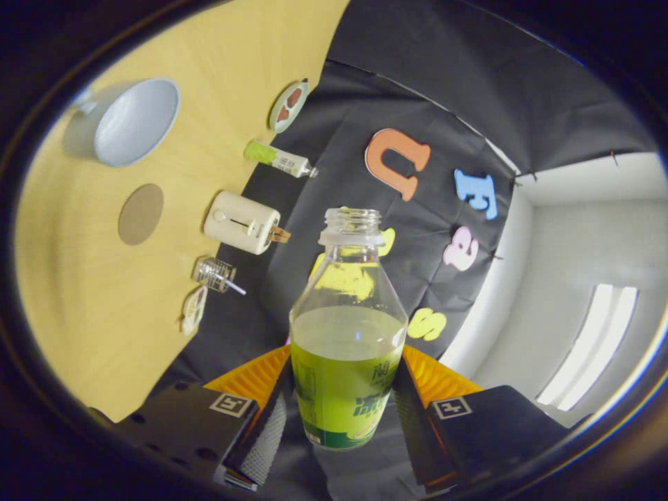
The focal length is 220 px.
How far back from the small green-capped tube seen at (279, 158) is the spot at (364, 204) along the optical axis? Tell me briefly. Estimated 12.9 inches.
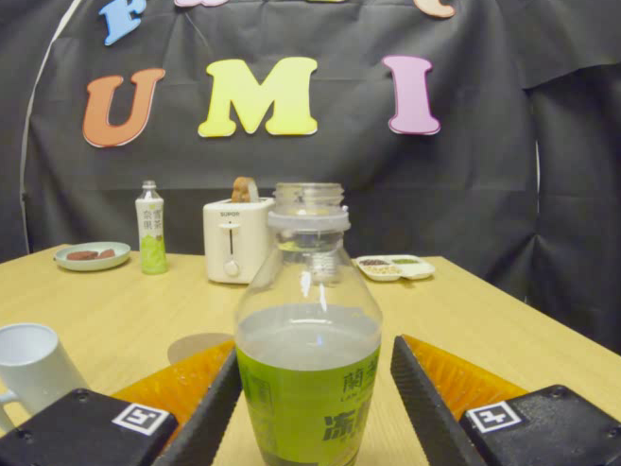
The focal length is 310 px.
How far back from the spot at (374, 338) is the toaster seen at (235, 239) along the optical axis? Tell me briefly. Estimated 16.3 inches.
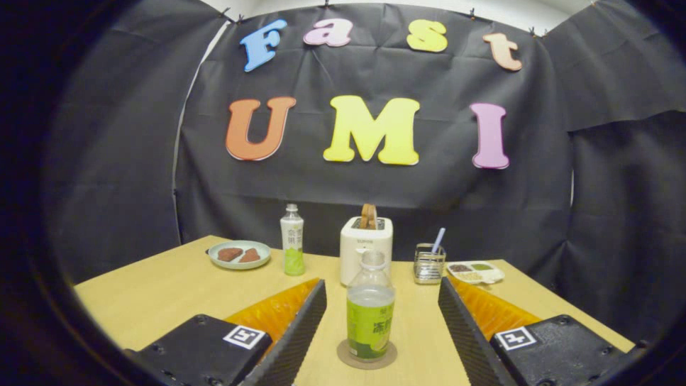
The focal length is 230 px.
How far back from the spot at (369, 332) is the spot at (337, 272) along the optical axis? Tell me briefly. Estimated 14.9 inches.
